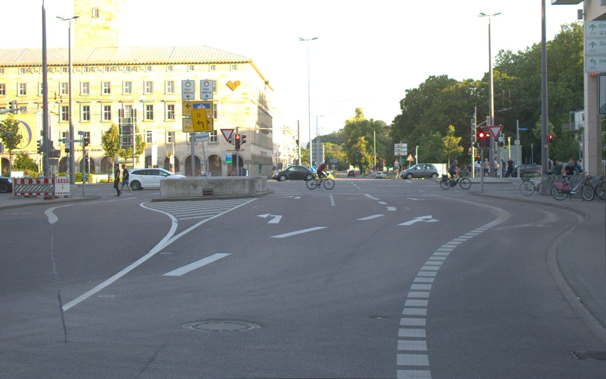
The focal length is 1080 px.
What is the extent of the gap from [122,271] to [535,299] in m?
5.83

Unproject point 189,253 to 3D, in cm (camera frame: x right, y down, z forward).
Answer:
(-184, 111, 1785)

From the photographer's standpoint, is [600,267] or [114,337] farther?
[600,267]

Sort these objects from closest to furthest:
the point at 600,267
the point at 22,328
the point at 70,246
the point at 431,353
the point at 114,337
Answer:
the point at 431,353, the point at 114,337, the point at 22,328, the point at 600,267, the point at 70,246

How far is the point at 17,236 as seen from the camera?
22.1 meters

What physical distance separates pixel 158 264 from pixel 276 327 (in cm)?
588

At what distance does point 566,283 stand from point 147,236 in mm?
9518

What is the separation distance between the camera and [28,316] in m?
11.3

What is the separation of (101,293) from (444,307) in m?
4.11

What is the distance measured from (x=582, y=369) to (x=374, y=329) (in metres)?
2.39

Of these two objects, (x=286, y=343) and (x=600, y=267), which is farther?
(x=600, y=267)

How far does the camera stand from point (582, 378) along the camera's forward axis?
26.8 ft

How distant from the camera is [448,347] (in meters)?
9.49

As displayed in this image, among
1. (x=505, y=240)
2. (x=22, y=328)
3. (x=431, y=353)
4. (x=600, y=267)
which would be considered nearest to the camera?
(x=431, y=353)

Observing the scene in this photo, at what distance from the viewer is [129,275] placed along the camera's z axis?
48.6 ft

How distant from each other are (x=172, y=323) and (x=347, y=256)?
272 inches

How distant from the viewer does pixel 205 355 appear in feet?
29.4

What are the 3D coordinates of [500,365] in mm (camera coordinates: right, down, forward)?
(1614, 1445, 8734)

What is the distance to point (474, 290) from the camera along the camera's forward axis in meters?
13.6

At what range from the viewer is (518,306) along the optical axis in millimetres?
12237

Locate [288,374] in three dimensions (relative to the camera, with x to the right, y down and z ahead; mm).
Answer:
(-99, 1428, 8251)

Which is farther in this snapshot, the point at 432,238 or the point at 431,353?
the point at 432,238

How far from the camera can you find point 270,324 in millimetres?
10864
